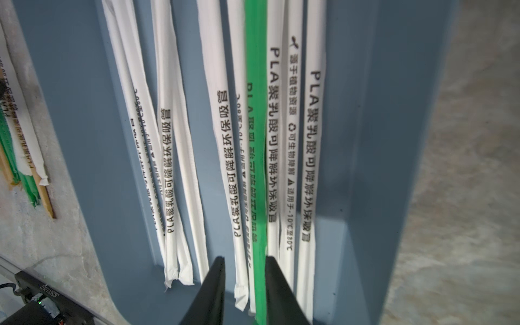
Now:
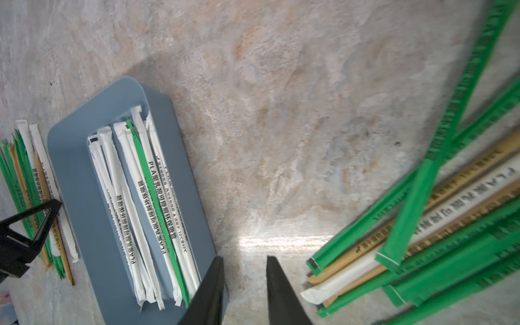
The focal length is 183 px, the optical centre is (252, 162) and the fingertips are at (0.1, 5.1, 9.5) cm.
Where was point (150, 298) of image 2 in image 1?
[184, 279]
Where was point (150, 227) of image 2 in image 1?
[219, 188]
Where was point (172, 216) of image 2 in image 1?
[284, 184]
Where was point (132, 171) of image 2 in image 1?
[211, 62]
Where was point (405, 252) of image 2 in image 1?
out of view
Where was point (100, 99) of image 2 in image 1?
out of view
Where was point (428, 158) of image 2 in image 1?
out of view
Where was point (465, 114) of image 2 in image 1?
out of view
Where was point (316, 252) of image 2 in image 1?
out of view
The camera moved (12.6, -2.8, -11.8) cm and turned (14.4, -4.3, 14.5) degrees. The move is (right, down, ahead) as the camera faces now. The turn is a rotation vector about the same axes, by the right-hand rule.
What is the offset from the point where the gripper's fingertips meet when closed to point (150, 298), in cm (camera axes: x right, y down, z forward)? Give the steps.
Match in image 1: (184, 279)
Lens distortion: small
With the camera's turn undone = (184, 279) rotated by (-14.4, 4.3, -14.5) degrees = (229, 370)
Parallax in x = 229 - 150 = 79 px
Pixels from centre = 229 - 252 = -23 px
Depth = (focal length * move right - pixels from centre * move ahead) / parallax = (183 * 12.6 - (-23) * (-11.8)) / 79 = (2305.8 - 271.4) / 79 = 2034.4 / 79 = 25.8 cm
Right of the camera: about -14.4 cm
Down from the camera: about 17.9 cm
Offset = (right, down, depth) - fingertips = (-14.4, 17.9, 25.8) - (0.1, 5.1, 9.5) = (-14.5, 12.8, 16.3) cm
Between the fingers? no
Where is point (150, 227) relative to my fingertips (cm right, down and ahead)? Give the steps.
Match in image 1: (219, 188)
Lens distortion: small
With the camera's turn undone = (219, 188) rotated by (-14.4, 4.3, -14.5) degrees = (245, 243)
Parallax in x = 245 - 150 = 95 px
Pixels from centre = 245 - 252 = -7 px
Depth = (focal length * move right - pixels from centre * move ahead) / parallax = (183 * 12.6 - (-7) * (-11.8)) / 95 = (2305.8 - 82.6) / 95 = 2223.2 / 95 = 23.4 cm
Right of the camera: about -13.0 cm
Down from the camera: about 7.8 cm
Offset = (right, down, depth) - fingertips = (-13.0, 7.8, 23.4) - (0.1, 5.1, 9.5) = (-13.1, 2.7, 13.9) cm
Between the fingers? no
